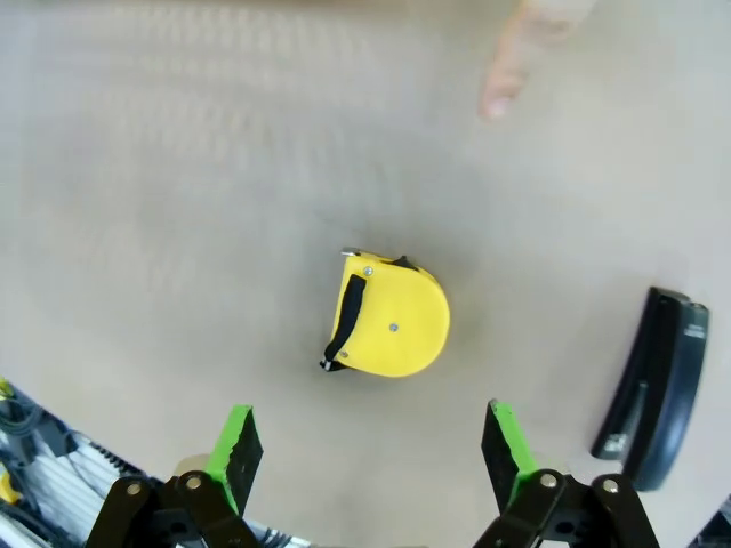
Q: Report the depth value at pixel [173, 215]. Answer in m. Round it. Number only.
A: 0.22
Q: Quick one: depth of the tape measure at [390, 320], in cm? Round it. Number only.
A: 20
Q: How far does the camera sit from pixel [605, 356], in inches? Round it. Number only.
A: 9
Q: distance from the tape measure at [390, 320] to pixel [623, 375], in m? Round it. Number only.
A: 0.16
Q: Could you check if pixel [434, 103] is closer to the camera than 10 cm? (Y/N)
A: N
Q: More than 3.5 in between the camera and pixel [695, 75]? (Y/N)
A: Y
